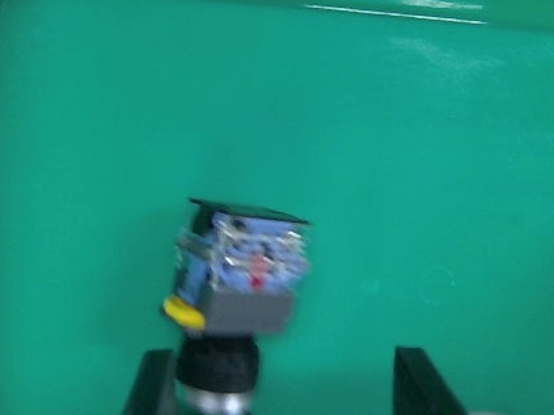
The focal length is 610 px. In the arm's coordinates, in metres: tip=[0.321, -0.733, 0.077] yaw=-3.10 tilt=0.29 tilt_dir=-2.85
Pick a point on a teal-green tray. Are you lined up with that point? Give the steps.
Teal-green tray: pixel (499, 110)
Going straight down, the gripper lands at: (248, 346)
Gap right in the picture ≈ 0.119 m
Gap up in the picture ≈ 0.077 m
Picture right, in the arm's axes = (cos(yaw), sin(yaw)) = (cos(-3.10), sin(-3.10)) = (-0.999, -0.042)
Picture up, in the arm's axes = (-sin(yaw), cos(yaw)) = (0.042, -0.999)
Move = gap right * picture right + gap up * picture up = 0.119 * (-0.999, -0.042) + 0.077 * (0.042, -0.999) = (-0.116, -0.082) m
New position = tip + move = (0.321, -0.733) + (-0.116, -0.082) = (0.205, -0.815) m
Length of the move = sqrt((-0.116)^2 + (-0.082)^2) = 0.142 m
Lined up (within 0.02 m)? 0.142 >= 0.02, so no
